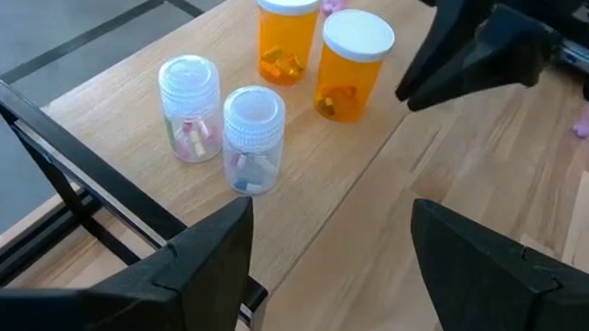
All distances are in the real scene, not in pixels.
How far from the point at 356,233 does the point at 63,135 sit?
282mm

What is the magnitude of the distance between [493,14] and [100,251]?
369 millimetres

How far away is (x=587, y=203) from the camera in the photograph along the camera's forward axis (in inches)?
17.55

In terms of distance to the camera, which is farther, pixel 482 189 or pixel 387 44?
pixel 482 189

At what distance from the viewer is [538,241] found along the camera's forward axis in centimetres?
40.9

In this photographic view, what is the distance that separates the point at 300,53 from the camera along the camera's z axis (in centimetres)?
27.8

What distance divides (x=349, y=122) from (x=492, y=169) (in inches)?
10.89

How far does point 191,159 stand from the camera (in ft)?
0.80

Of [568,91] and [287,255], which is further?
[568,91]

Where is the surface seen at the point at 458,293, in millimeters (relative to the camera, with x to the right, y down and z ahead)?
(35, 27, 81)

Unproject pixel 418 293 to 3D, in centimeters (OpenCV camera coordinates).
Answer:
(12.0, 12.4, 36.7)

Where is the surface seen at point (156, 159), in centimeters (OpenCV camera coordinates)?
(-8.8, -0.4, 24.3)

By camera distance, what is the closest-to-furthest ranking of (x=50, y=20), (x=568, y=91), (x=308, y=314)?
(x=308, y=314), (x=568, y=91), (x=50, y=20)

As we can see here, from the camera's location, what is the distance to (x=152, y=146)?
0.25 meters

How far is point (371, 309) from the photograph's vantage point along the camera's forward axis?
0.35 metres

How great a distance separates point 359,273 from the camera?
373 millimetres

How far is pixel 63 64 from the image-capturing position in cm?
169.3

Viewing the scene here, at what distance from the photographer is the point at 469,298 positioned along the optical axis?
0.08 m

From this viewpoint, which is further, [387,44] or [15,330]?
[387,44]

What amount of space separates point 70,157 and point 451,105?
0.47 metres

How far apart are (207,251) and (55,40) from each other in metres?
2.13

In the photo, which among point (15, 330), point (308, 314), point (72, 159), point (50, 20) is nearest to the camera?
point (15, 330)

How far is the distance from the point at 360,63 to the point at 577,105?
19.66 inches
